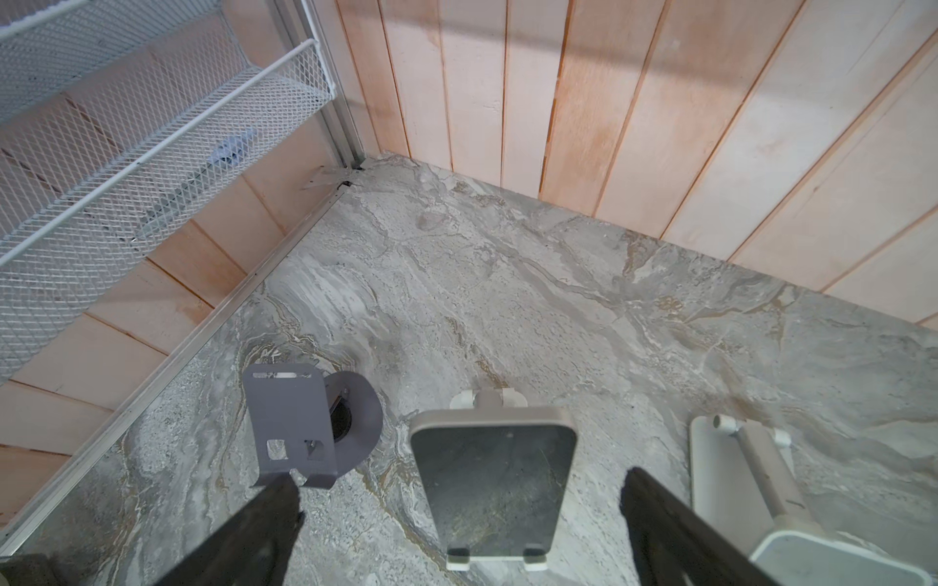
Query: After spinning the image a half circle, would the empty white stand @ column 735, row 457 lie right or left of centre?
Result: left
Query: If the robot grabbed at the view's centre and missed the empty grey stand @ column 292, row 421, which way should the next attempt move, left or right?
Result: left
